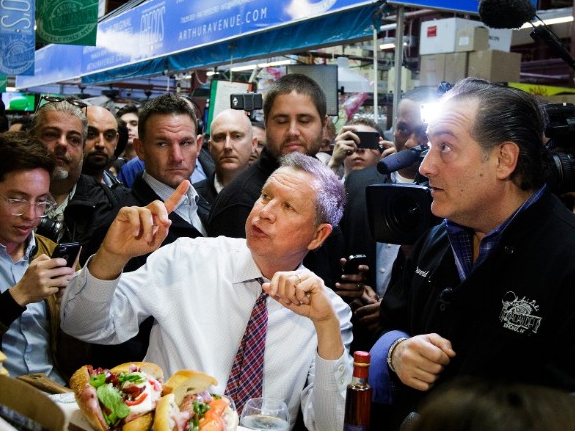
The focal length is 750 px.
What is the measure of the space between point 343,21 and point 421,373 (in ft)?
12.9

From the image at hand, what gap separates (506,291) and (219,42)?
6.01 metres

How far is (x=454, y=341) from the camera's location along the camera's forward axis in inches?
83.7

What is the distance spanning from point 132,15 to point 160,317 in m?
8.51

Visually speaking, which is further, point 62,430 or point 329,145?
point 329,145

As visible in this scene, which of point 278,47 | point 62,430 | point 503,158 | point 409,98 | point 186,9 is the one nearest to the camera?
point 62,430

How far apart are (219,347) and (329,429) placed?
1.70 feet

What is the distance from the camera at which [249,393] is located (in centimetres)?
231

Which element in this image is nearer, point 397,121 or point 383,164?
point 383,164

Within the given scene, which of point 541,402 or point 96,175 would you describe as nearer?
point 541,402

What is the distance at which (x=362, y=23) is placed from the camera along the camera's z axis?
17.1 feet

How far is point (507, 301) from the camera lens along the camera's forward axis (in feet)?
6.53

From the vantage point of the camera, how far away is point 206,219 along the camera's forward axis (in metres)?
3.68

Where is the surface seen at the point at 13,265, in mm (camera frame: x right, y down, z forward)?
(-1015, 185, 2703)

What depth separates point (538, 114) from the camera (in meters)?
2.18

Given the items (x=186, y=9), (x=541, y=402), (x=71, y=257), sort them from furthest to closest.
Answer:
1. (x=186, y=9)
2. (x=71, y=257)
3. (x=541, y=402)

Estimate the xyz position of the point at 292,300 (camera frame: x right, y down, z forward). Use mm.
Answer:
(12, 233, 2053)

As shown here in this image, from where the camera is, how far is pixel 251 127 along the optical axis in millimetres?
4808

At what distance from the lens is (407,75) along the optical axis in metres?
7.49

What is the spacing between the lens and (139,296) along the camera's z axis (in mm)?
2500

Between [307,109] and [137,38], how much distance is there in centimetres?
697

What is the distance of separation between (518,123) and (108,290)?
1.29m

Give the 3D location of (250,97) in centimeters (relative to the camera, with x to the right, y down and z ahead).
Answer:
(-24, -76, 479)
